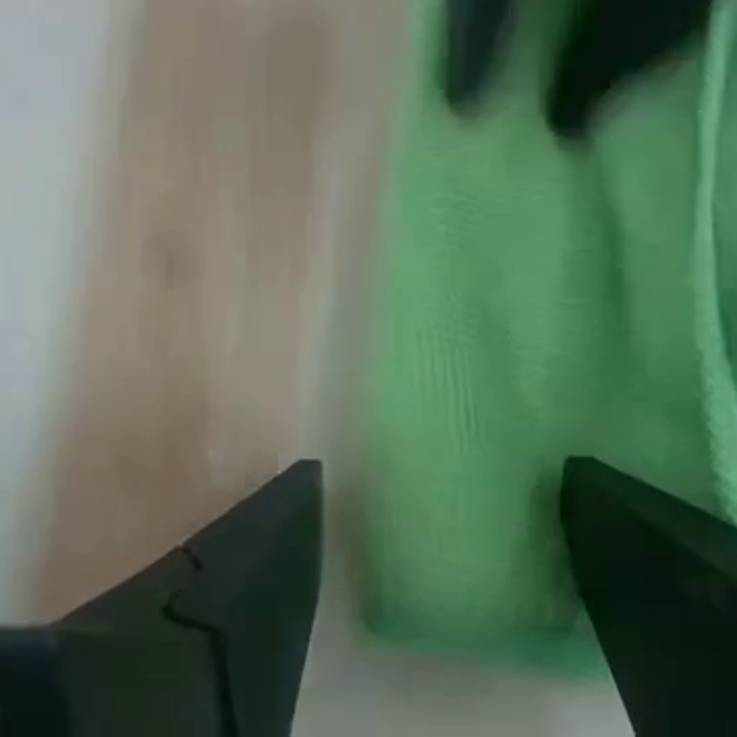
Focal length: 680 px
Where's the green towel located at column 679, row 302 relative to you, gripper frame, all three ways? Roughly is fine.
right by 4 centimeters, up by 2 centimeters and forward by 2 centimeters
